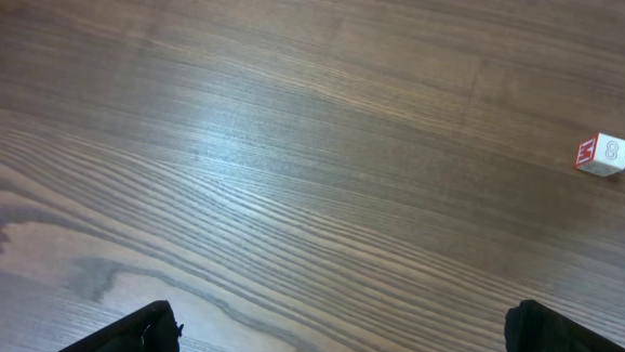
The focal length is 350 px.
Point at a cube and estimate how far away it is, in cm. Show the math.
Pixel: (603, 150)
Endpoints: (597, 174), (607, 135)
Size in the image = √((607 - 597)² + (174 - 135)²) = 40 px
Real size ≈ 4.0 cm
Depth = focal length × real size / size in the image = 350 × 4.0 / 40 = 35.0 cm
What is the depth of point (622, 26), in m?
0.395
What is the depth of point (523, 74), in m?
0.383
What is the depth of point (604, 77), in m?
0.382
